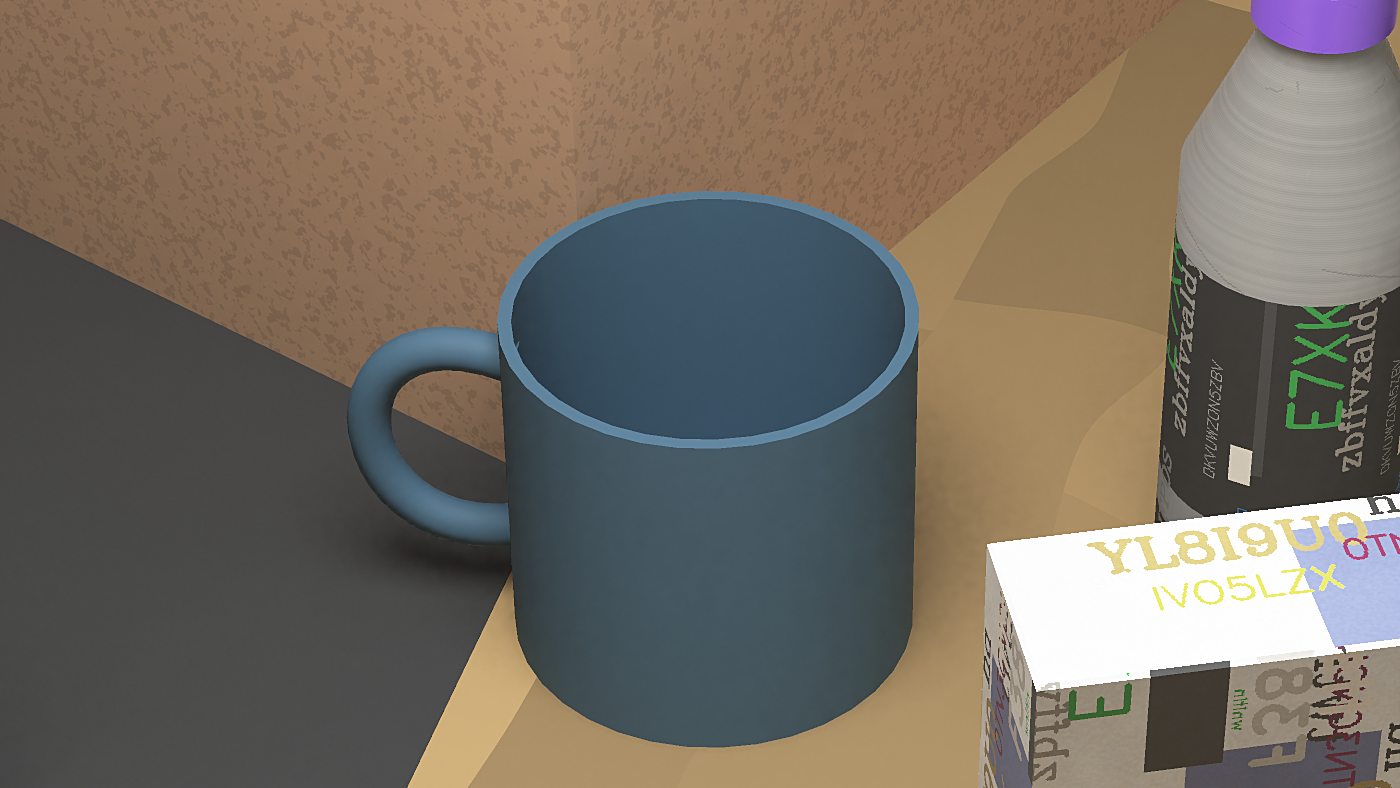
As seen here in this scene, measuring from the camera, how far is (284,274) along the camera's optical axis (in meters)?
0.995

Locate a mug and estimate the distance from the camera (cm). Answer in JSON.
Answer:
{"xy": [689, 532], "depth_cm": 86.2}

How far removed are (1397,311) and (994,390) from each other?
6.04 inches

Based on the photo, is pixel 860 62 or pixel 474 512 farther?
pixel 860 62

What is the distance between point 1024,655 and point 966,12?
1.274 feet

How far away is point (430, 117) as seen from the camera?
0.928 m

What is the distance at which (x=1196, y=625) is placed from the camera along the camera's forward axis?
2.198ft

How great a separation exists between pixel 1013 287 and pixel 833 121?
7.1cm

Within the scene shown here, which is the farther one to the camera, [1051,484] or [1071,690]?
[1051,484]

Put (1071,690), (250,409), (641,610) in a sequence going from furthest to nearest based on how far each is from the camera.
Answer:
(250,409) → (641,610) → (1071,690)

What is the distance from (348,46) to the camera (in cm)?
93.3

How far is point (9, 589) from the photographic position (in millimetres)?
946

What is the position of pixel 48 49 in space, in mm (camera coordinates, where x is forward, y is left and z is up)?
(1007, 161, 85)

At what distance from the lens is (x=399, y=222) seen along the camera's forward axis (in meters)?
0.955

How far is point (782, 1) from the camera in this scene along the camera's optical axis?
37.49 inches

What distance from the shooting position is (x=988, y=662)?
699 mm

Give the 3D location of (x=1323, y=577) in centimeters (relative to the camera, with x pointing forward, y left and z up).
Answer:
(67.9, -10.4, -3.1)

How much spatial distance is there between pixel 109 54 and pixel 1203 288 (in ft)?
0.939
